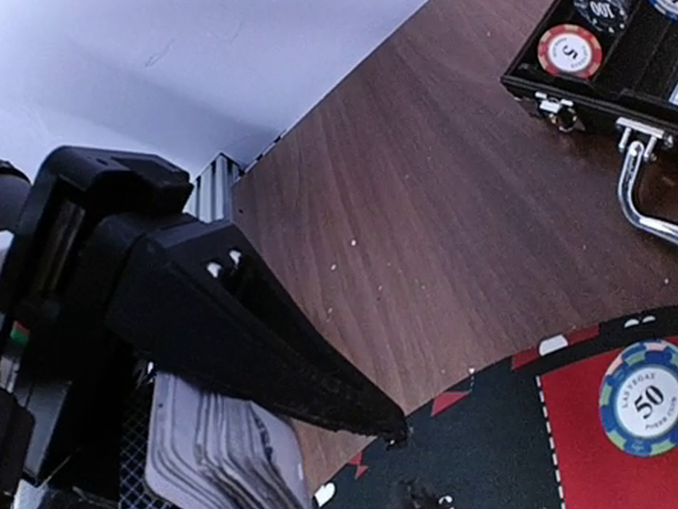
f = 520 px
Question: Tell me the distance from the viewpoint to the surface at (183, 16). I need it in cm. Tell me briefly.
Answer: About 47.7 cm from the camera.

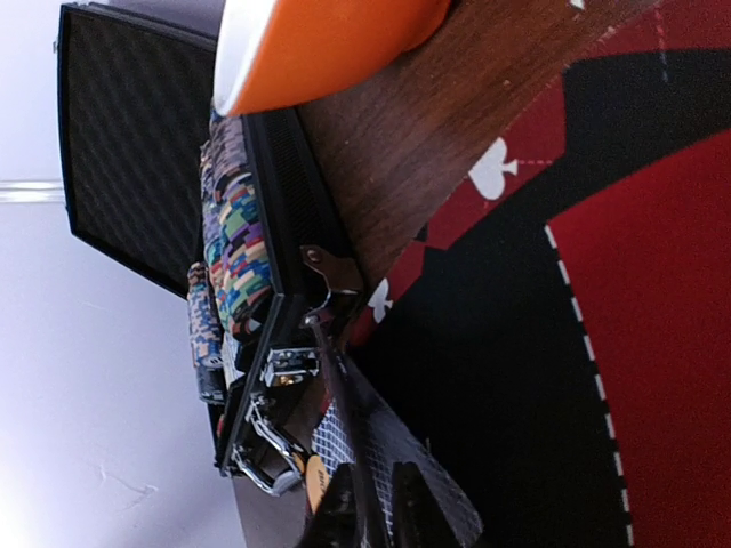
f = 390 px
Question: Tell me the distance from the viewpoint to the surface at (567, 308). I need it in cm. Tell me briefly.
Answer: About 6.7 cm from the camera.

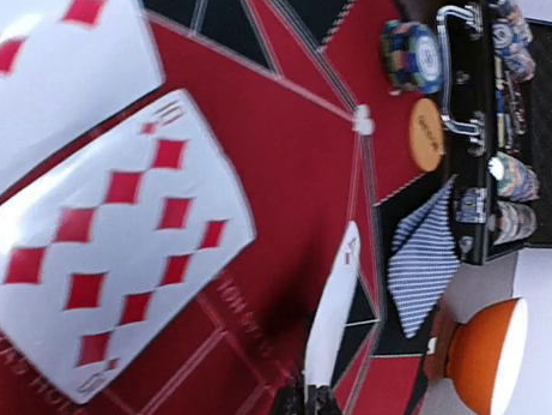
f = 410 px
Question: Tell me the distance from the viewpoint to the surface at (42, 1). I need it in cm. Tell me briefly.
Answer: About 8.3 cm from the camera.

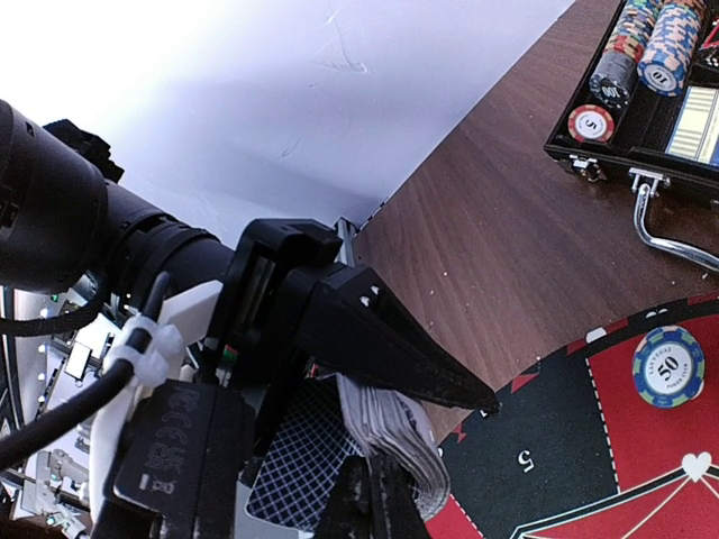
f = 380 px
Question: Tell me the distance from the viewpoint to the surface at (99, 46). I need it in cm. Tell me briefly.
Answer: About 38.4 cm from the camera.

